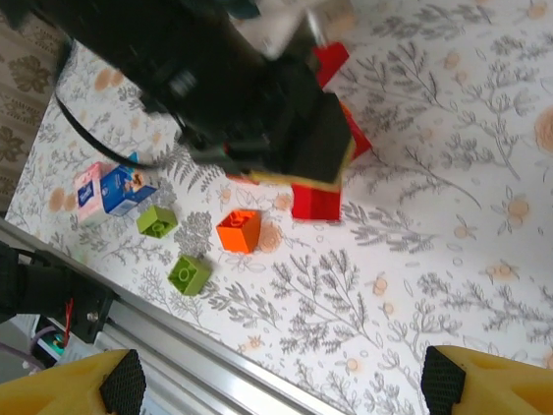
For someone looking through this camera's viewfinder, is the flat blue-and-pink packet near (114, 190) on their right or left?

left

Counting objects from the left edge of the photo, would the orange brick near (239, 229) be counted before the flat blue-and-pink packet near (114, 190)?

no

